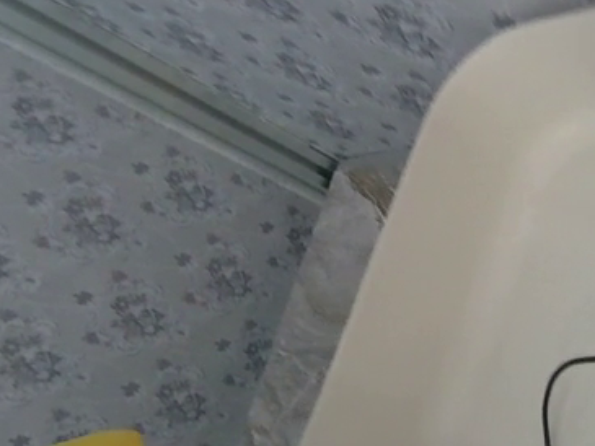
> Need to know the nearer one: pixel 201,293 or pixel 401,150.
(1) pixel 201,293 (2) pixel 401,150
2
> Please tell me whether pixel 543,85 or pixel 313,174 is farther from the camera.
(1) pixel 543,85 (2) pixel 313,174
2
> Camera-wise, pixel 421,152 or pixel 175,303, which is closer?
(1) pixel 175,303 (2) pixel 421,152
2
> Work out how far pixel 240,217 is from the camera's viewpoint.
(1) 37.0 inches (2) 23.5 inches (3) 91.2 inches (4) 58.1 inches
2
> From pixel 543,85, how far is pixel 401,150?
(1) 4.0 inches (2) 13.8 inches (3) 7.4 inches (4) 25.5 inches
3
